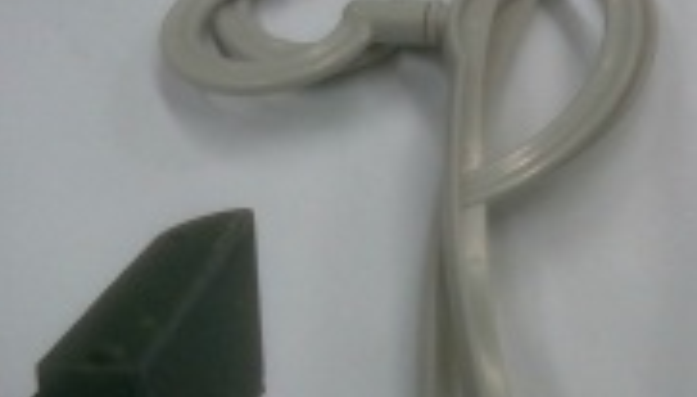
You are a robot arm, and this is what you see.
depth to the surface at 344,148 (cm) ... 23.9
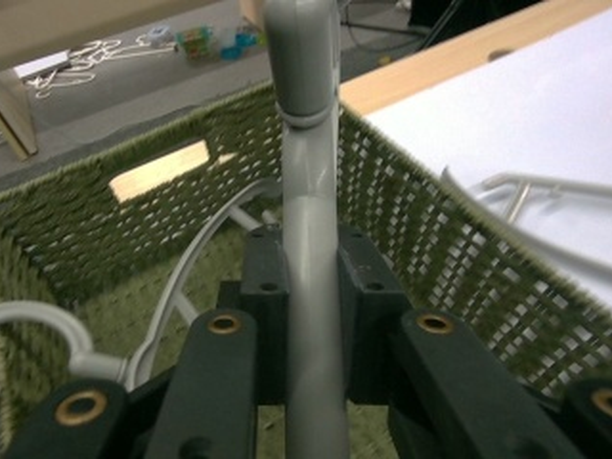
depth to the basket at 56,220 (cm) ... 28.6
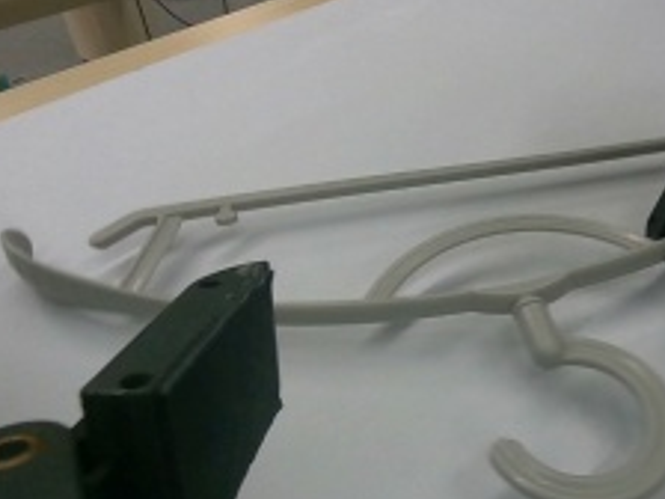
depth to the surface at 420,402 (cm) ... 23.6
